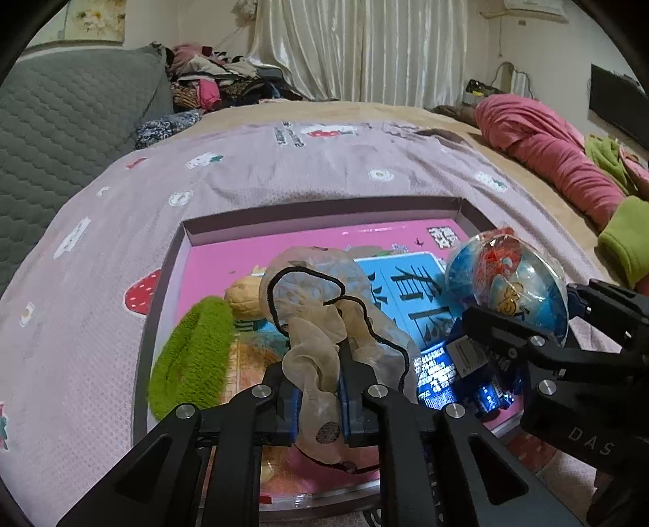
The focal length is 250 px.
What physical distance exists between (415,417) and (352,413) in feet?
0.068

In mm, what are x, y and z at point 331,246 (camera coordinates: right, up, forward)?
(10, 27, 220)

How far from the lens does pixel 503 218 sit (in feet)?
0.863

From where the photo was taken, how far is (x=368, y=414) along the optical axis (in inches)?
2.78

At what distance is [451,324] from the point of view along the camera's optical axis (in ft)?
0.538

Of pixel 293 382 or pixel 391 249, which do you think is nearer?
pixel 293 382

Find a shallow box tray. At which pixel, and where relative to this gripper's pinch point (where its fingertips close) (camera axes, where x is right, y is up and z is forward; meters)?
[325, 210], offset (0.005, 0.098, 0.101)

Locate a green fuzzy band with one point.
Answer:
[191, 357]

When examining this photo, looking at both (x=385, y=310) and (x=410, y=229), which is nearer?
(x=385, y=310)

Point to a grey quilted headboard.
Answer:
(61, 134)

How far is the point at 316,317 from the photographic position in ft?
0.335

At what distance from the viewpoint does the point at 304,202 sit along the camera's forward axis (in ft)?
0.738

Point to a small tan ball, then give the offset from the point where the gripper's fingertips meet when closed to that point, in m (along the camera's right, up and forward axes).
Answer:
[243, 300], offset (-0.048, 0.020, 0.022)

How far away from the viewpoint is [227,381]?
112 mm

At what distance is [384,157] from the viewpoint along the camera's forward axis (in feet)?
1.187

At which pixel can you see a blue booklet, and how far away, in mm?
(410,292), 186 mm

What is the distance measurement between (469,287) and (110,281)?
31.6cm

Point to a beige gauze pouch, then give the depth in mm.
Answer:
[312,324], 98 mm

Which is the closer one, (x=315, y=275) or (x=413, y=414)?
(x=413, y=414)

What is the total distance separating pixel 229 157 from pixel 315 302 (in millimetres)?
382

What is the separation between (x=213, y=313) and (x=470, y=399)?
0.146 m

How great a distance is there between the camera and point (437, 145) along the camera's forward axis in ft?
1.528

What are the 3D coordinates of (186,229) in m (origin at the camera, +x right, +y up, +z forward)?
(-0.126, 0.045, 0.210)
